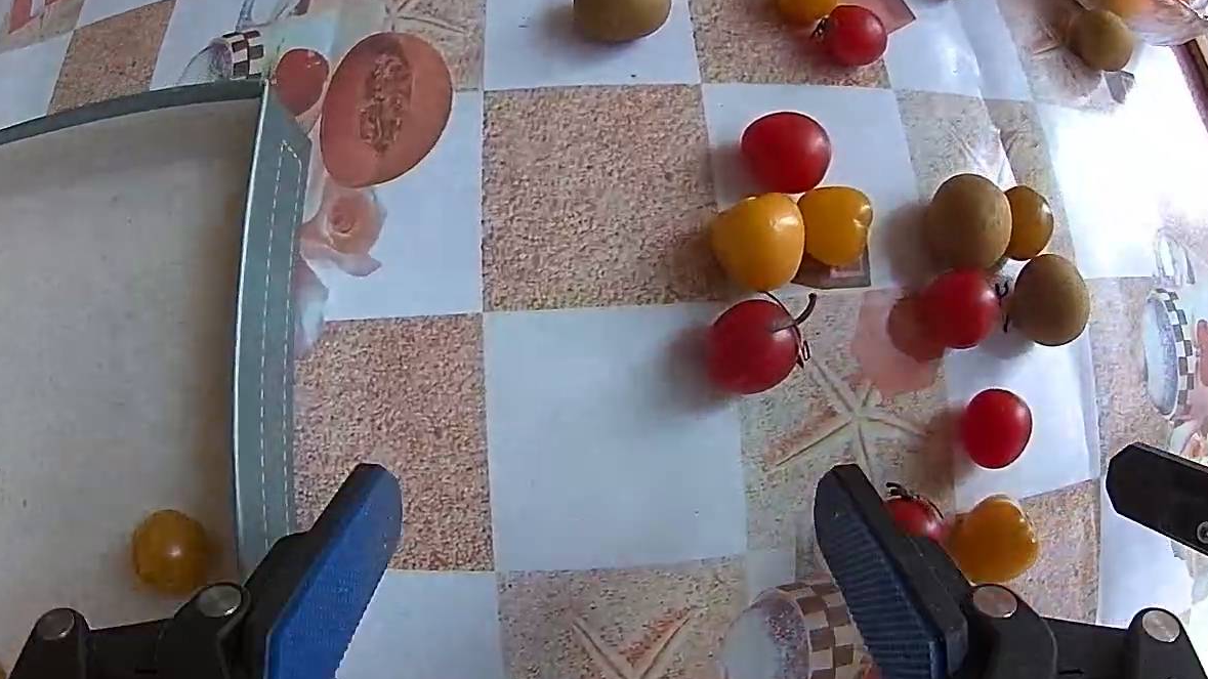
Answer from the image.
Question: Looking from the camera, on which side of the yellow fruit located at [756, 238] would you fail to find the round brown fruit located at [967, 219], right or left?
Answer: left

Question: Which way would a fan aimed from the round brown fruit located at [967, 219] at the yellow fruit located at [756, 238] push the air, left or right as seen by the camera?
Answer: left

